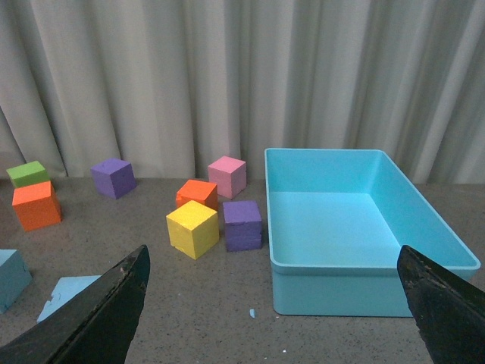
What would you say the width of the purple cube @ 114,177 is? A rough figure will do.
83 millimeters
